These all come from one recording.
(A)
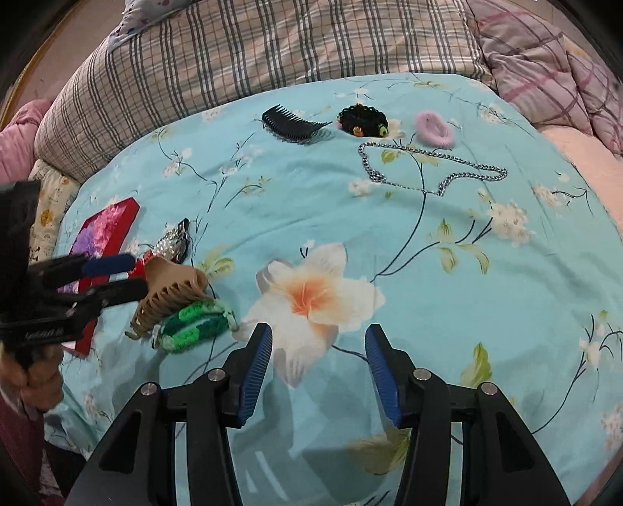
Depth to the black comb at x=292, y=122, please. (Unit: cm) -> about 30.8 cm
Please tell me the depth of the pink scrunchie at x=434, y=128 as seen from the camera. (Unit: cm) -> about 22.2 cm
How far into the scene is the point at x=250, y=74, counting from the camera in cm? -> about 37.7 cm
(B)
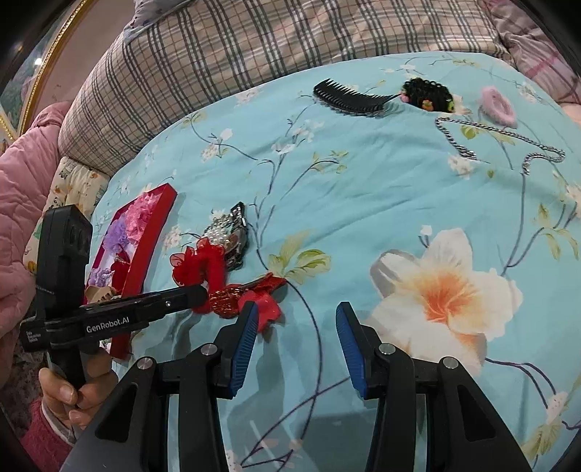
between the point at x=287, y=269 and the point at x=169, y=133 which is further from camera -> the point at x=169, y=133
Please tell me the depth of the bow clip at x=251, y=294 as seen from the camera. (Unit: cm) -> about 15.0 cm
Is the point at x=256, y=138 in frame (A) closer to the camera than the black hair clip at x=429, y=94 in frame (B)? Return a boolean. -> false
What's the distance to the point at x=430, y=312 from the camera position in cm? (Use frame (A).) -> about 13.9 cm
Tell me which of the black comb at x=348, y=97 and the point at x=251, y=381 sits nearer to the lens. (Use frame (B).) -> the point at x=251, y=381
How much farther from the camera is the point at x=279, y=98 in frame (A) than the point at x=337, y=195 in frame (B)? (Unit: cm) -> 18.8 cm
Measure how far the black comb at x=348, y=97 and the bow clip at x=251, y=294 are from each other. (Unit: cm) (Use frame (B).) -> about 27.1 cm
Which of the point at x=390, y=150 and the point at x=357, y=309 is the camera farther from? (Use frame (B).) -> the point at x=390, y=150
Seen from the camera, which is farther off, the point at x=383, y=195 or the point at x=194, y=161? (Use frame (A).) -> the point at x=194, y=161
